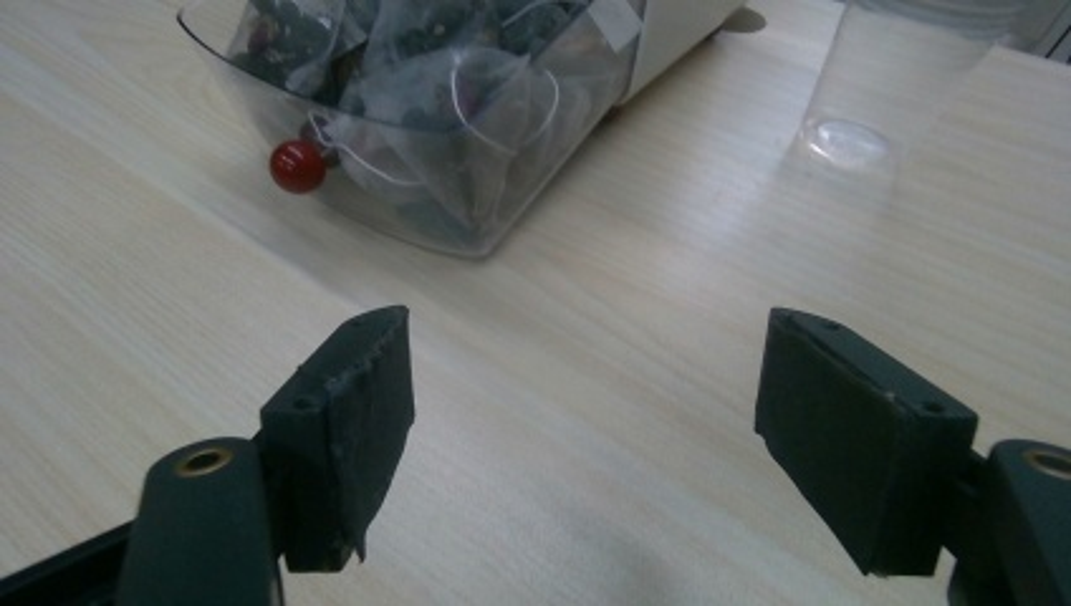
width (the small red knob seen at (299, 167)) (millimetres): 16
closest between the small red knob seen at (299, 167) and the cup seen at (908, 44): small red knob
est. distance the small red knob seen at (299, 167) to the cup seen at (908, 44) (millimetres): 227
